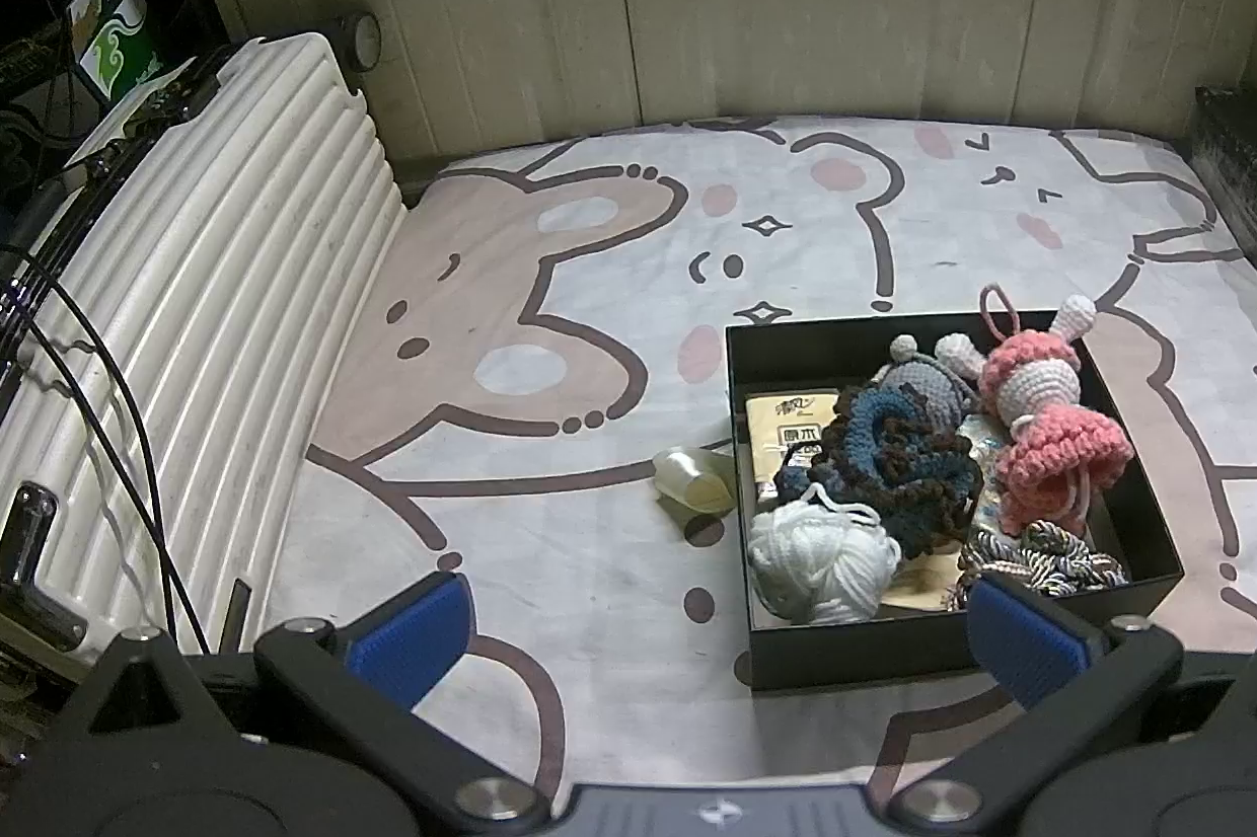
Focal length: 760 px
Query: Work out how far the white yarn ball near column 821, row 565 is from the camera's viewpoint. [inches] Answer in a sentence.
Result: Along the camera's viewing axis, the white yarn ball near column 821, row 565 is 11.3 in out.
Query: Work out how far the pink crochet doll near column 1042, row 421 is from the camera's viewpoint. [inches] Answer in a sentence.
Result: Along the camera's viewing axis, the pink crochet doll near column 1042, row 421 is 13.1 in out.
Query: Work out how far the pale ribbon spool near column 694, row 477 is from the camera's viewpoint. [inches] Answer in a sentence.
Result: Along the camera's viewing axis, the pale ribbon spool near column 694, row 477 is 15.1 in out.
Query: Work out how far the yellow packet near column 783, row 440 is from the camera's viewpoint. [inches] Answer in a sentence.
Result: Along the camera's viewing axis, the yellow packet near column 783, row 440 is 15.4 in out.
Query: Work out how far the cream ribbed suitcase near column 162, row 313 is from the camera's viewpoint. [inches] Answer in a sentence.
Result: Along the camera's viewing axis, the cream ribbed suitcase near column 162, row 313 is 12.6 in out.
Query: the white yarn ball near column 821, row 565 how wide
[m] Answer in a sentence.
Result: A grasp on the white yarn ball near column 821, row 565 requires a jaw opening of about 0.060 m.
